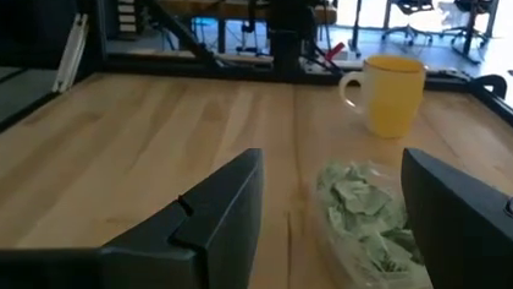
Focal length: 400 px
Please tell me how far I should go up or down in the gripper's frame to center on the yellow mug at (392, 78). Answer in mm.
99 mm down
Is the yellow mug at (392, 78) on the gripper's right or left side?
right
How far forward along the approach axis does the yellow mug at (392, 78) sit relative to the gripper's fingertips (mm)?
410 mm
